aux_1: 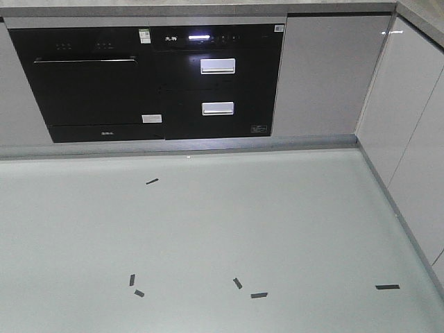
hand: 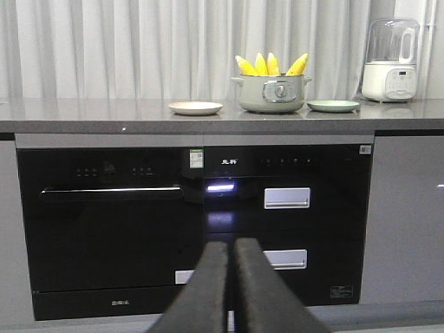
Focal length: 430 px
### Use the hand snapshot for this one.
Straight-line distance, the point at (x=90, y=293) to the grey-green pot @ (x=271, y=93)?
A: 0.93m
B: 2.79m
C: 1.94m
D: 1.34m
A

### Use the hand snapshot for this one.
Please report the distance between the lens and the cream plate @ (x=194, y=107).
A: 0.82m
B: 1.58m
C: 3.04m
B

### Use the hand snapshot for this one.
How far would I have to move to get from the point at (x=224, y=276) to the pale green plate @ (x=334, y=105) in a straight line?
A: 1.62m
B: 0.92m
A

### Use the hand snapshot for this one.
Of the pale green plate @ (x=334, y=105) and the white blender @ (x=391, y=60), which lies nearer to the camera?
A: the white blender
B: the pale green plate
B

